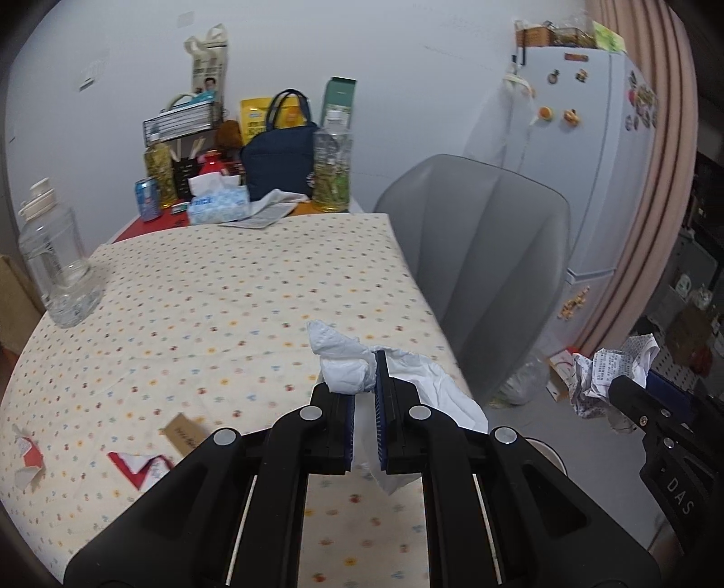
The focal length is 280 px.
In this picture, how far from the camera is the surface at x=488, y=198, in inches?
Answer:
Its depth is about 22.1 in.
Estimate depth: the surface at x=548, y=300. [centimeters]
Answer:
About 40.7 cm.
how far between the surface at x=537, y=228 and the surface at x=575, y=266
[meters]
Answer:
About 0.528 m, straight-line.
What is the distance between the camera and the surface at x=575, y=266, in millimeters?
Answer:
Roughly 775 mm.
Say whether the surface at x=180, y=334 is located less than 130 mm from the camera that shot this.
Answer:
No
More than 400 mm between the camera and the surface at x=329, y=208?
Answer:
Yes
